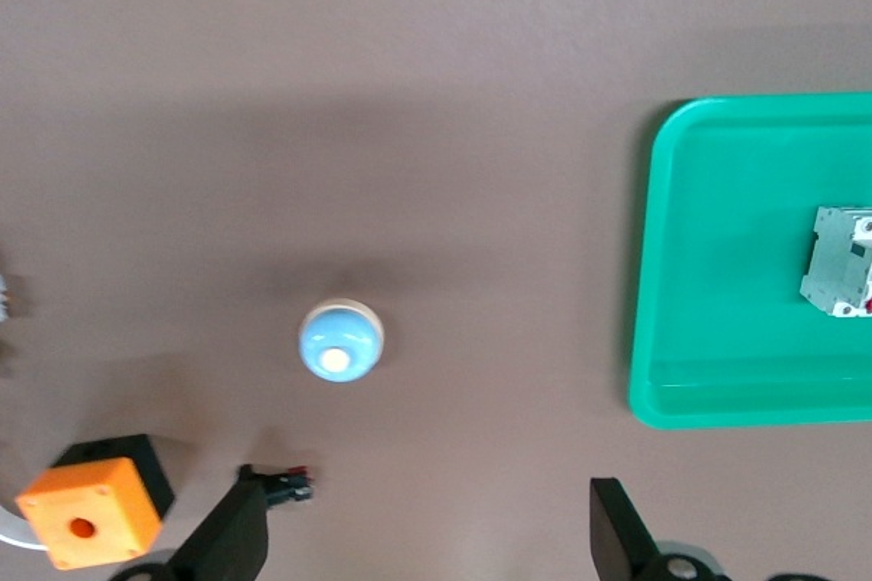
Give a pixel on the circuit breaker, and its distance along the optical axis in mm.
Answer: 861,263, 381 mm
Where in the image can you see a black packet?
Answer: Not in this picture.
